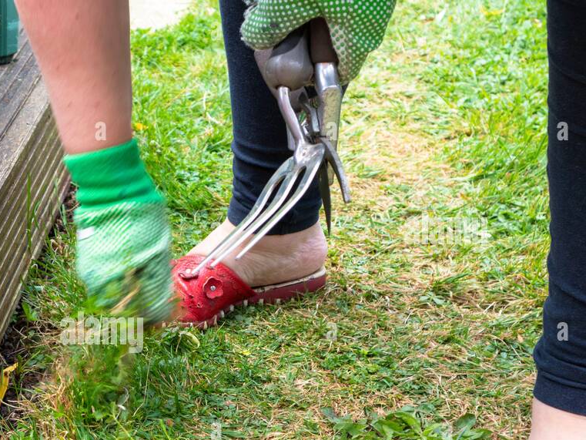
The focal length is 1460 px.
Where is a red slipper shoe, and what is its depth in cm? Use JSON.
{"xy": [228, 290], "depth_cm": 182.6}
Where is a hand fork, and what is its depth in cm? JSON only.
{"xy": [301, 136], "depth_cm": 145.3}
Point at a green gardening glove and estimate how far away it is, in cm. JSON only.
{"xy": [122, 233], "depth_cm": 146.8}
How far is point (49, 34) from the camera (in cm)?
137.3
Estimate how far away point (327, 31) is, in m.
1.39
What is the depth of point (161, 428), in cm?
163.8
